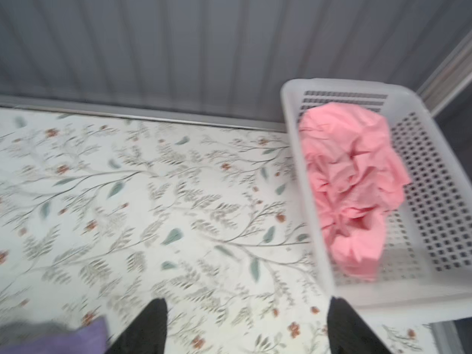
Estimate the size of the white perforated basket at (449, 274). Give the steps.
Physical span ~ 36.1 cm
Edges: (380, 83), (428, 322)
Span in the image = sqrt((428 - 380)**2 + (322 - 83)**2) = 244 px
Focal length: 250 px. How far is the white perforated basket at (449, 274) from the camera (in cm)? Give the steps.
Distance = focal length * physical span / span in the image = 250 * 36.1 / 244 = 37.0 cm
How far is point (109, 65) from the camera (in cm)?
43.2
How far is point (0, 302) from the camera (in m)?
0.309
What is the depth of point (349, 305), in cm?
9.0
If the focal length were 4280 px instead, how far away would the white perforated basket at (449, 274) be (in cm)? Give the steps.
Distance = focal length * physical span / span in the image = 4280 * 36.1 / 244 = 633.2 cm
